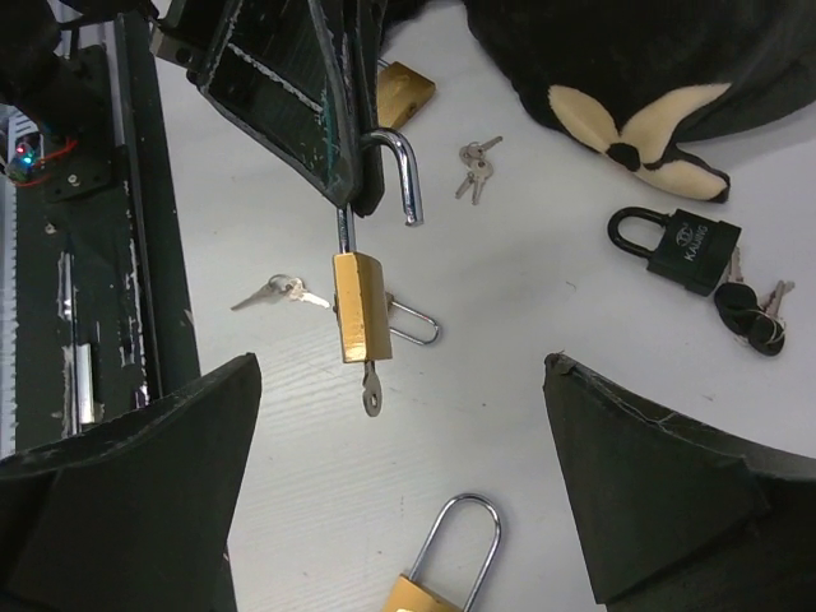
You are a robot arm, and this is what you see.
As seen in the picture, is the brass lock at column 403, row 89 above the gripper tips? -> yes
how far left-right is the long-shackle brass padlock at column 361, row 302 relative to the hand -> left 1.4 centimetres
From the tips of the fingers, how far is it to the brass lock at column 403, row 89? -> about 38.1 centimetres
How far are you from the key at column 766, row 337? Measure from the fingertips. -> about 32.4 centimetres
